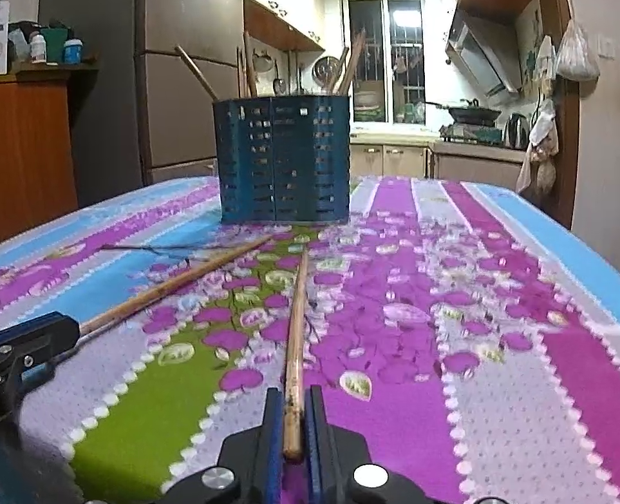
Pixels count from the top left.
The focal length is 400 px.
**I want to know how far the spot at (282, 261) is from the camera.**
Approx. 307 mm

**I want to know how far the spot at (180, 160) is from the camera.**
Approx. 1131 mm

**I want to know how far the spot at (333, 131) is from the camera.**
Approx. 388 mm

**I want to know how far the spot at (537, 391) is from the camera.**
Approx. 145 mm

**I want to know how far the spot at (235, 246) is from the camera.**
Approx. 353 mm

